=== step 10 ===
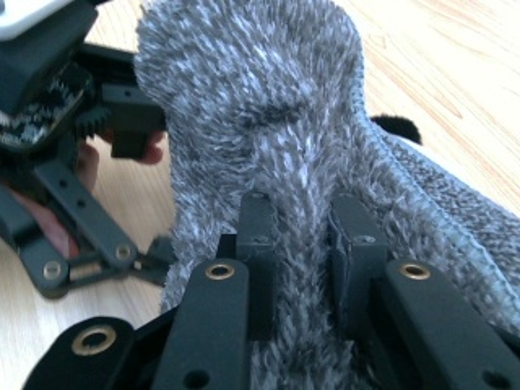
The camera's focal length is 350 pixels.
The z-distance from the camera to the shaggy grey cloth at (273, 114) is 4 in.
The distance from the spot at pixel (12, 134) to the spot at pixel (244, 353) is 5 in.
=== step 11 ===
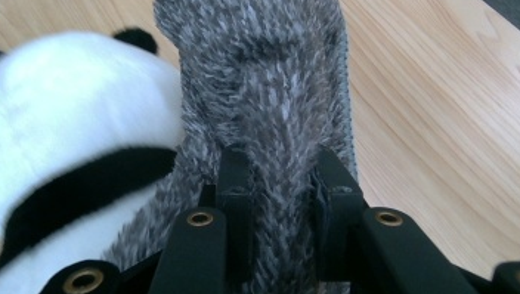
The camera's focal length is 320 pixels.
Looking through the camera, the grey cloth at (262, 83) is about 4 in away.
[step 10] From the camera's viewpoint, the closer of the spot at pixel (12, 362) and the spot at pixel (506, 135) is the spot at pixel (12, 362).
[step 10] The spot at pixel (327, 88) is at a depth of 4 in.
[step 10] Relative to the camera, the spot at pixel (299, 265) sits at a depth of 3 in.
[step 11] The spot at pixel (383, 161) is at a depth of 9 in.
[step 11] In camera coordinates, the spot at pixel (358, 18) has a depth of 11 in.
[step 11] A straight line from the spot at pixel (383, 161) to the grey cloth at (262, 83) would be 7 in long.
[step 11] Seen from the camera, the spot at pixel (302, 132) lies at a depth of 3 in.
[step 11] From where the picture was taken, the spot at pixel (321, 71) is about 4 in away.
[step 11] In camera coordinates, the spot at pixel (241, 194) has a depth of 3 in.
